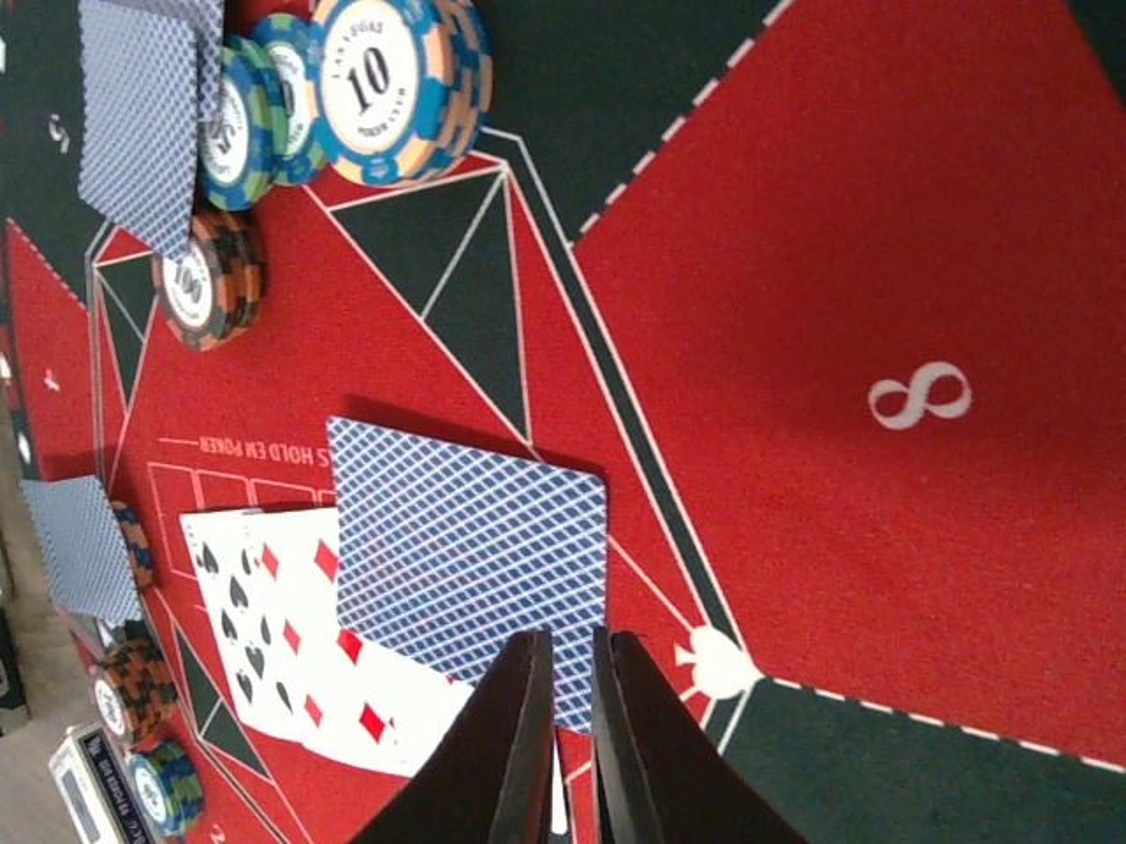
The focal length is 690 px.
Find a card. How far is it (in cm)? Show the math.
Location: (236, 589)
Edges: (215, 513), (279, 737)
Span in pixels = √((279 − 215)² + (737 − 513)²) = 233 px
Physical span ≈ 8.6 cm
Depth = focal length × physical span / span in pixels = 690 × 8.6 / 233 = 25.5 cm
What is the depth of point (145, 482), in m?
0.27
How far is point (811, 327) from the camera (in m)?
0.11
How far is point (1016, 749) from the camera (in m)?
0.11
